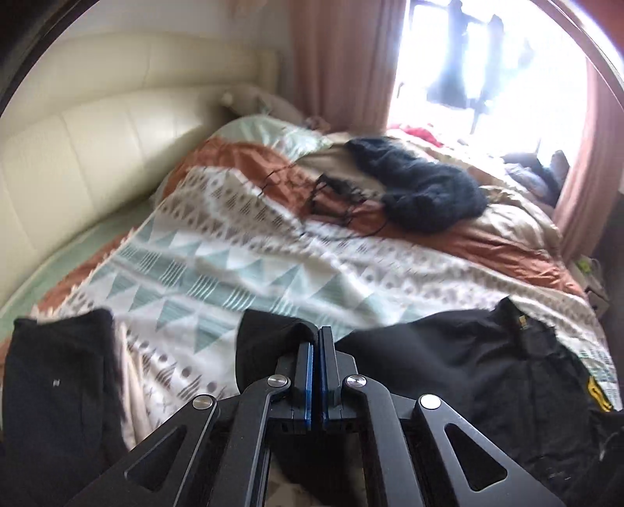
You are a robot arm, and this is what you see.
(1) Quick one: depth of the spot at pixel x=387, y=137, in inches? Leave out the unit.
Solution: 40.0
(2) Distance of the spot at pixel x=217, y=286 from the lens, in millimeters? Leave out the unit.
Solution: 400
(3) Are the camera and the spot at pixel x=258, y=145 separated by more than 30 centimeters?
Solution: Yes.
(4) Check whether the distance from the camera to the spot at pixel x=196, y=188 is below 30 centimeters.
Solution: No.
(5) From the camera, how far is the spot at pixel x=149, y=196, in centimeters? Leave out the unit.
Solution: 63.6
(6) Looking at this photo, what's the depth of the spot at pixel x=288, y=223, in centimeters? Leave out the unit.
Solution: 56.1
